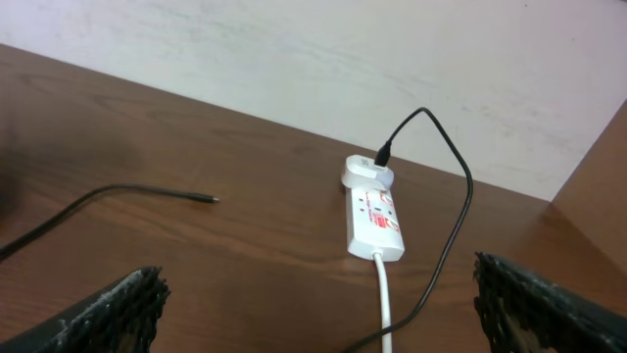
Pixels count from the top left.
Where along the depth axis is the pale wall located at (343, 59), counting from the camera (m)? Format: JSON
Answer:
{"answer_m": 0.551}
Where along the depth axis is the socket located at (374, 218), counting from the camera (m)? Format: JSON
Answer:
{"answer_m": 0.380}
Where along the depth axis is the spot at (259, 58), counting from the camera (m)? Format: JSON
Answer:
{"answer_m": 0.556}
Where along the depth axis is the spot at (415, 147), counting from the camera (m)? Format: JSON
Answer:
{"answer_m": 0.629}
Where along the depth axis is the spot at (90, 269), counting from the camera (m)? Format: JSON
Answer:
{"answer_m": 0.257}
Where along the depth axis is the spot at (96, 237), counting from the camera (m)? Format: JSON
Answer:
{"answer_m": 0.284}
